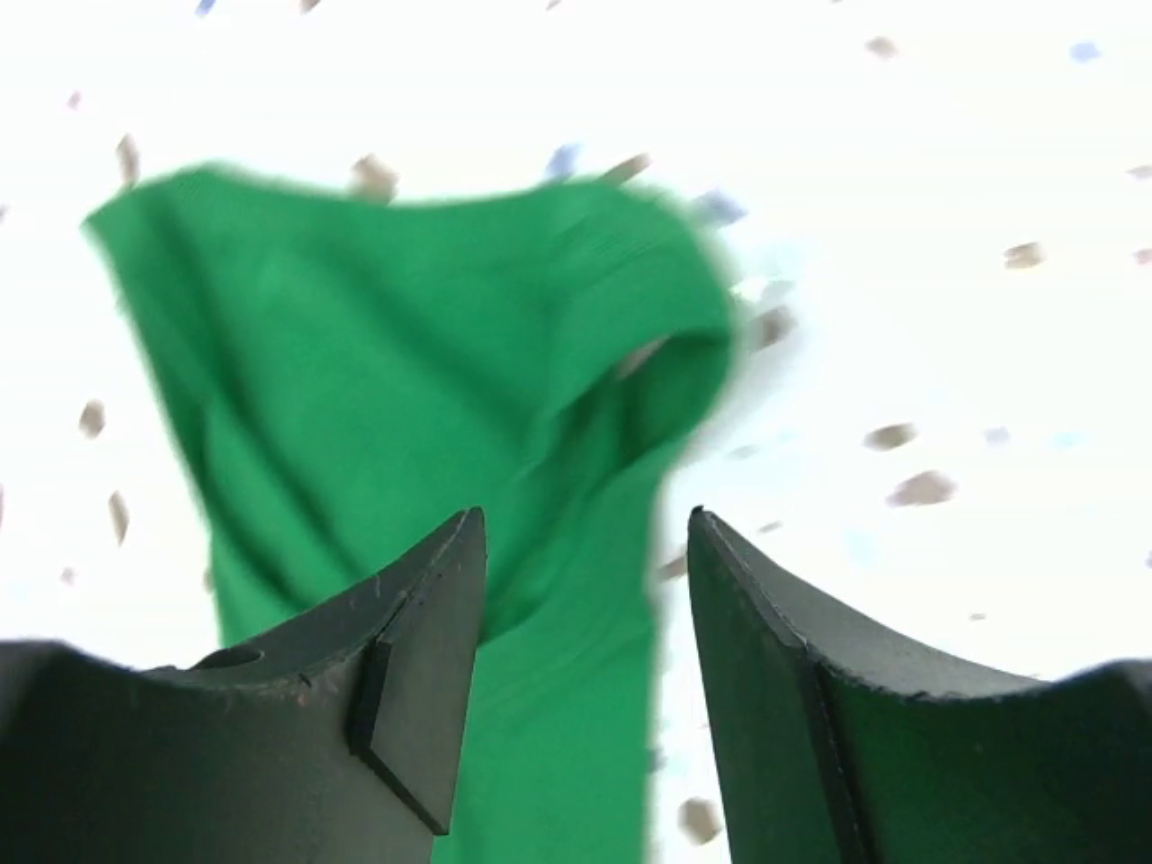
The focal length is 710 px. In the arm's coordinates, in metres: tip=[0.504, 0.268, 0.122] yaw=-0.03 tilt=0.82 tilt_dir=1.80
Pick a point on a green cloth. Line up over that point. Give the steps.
Green cloth: at (373, 368)
Where the gripper would land: (657, 472)
Gap right in the picture ≈ -0.106 m
Gap up in the picture ≈ 0.035 m
Picture right, in the arm's axes = (cos(yaw), sin(yaw)) = (cos(-0.03), sin(-0.03)) = (1.000, -0.030)
Picture up, in the arm's axes = (-sin(yaw), cos(yaw)) = (0.030, 1.000)
Move = gap right · picture right + gap up · picture up = -0.106 · (1.000, -0.030) + 0.035 · (0.030, 1.000) = (-0.105, 0.038) m
New position = tip + move = (0.504, 0.268) + (-0.105, 0.038) = (0.399, 0.306) m
Distance to move = √((-0.105)² + 0.038²) = 0.112 m
Lined up to begin with (within 0.02 m)? 0.112 ≥ 0.02, so no
